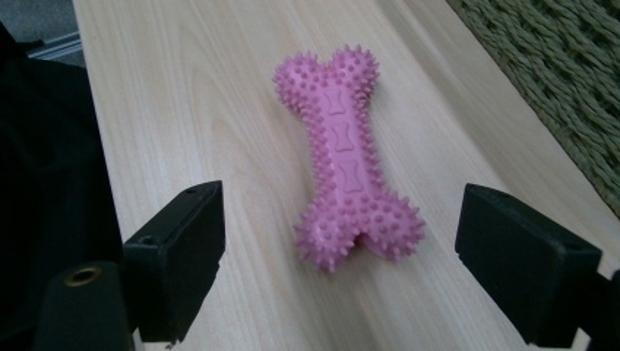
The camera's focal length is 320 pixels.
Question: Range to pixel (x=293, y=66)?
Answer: 0.172 metres.

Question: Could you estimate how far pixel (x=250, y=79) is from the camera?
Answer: 0.204 metres.

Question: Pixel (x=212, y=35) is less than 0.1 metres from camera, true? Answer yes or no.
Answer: No.

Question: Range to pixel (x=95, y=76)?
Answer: 0.212 metres.

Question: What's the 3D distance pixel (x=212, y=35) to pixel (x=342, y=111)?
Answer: 0.120 metres.

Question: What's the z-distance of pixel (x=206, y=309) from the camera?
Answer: 0.157 metres.

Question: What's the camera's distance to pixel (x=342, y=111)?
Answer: 0.161 metres.

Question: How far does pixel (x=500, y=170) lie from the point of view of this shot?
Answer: 0.174 metres.

